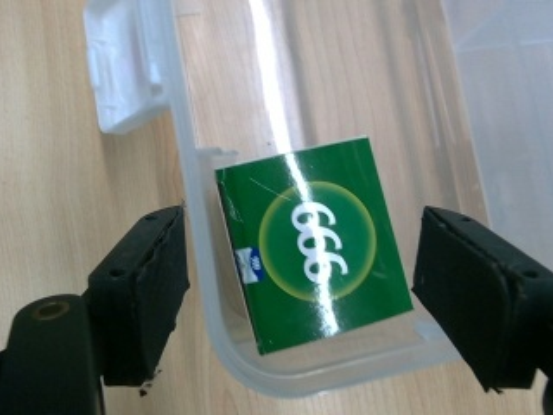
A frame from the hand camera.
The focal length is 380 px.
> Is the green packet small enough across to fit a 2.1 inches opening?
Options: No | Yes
No
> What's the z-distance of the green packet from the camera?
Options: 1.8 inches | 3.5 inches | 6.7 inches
6.7 inches
